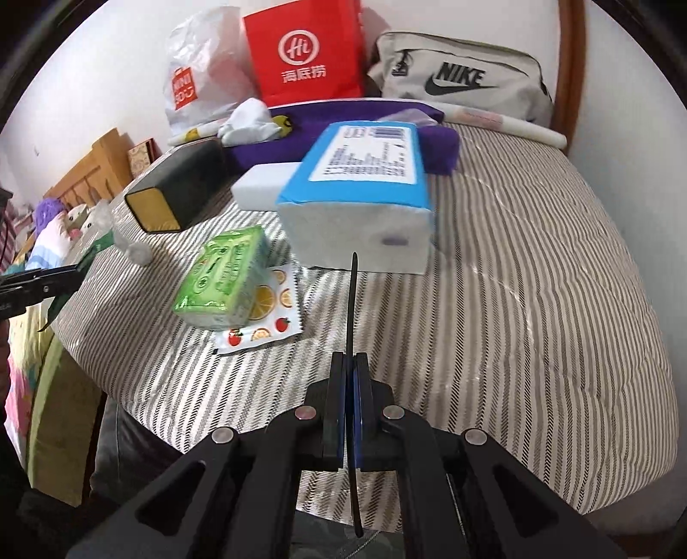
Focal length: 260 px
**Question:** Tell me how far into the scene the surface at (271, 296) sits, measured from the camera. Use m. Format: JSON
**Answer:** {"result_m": 0.172}

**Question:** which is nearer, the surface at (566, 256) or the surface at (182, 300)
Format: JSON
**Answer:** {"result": "surface at (182, 300)"}

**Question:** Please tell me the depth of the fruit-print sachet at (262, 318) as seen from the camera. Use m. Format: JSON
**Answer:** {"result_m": 0.162}

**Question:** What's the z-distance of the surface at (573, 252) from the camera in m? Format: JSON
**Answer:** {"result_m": 0.181}

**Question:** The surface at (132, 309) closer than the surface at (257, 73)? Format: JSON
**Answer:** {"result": true}

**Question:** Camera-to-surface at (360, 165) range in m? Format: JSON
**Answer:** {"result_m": 0.157}

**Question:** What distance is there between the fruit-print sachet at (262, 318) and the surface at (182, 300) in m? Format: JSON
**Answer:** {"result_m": 0.057}

